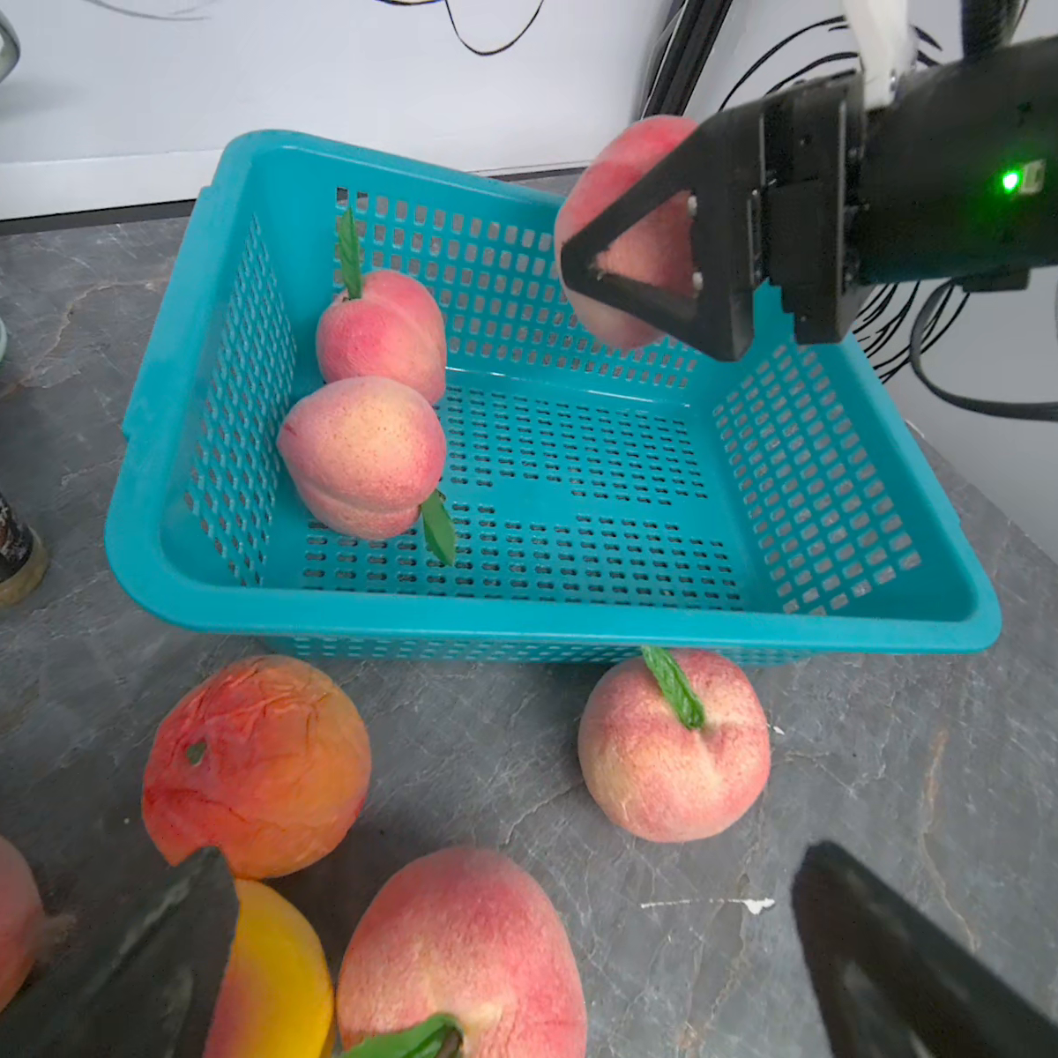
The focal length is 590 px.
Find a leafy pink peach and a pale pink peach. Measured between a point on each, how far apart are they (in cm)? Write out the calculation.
Leafy pink peach: at (675, 747), depth: about 22.9 cm
Pale pink peach: at (464, 953), depth: about 17.2 cm
Offset in the image plane: about 8.6 cm
Depth offset = 22.9 - 17.2 = 5.7 cm
Distance = sqrt(offset in the image plane^2 + depth offset^2) = sqrt(8.6^2 + 5.7^2) = 10.3 cm
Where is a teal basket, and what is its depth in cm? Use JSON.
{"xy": [551, 632], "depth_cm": 19.4}
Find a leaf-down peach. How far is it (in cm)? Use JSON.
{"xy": [363, 453], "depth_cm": 25.6}
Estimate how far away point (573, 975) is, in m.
0.188
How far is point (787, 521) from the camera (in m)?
0.359
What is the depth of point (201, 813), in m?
0.180
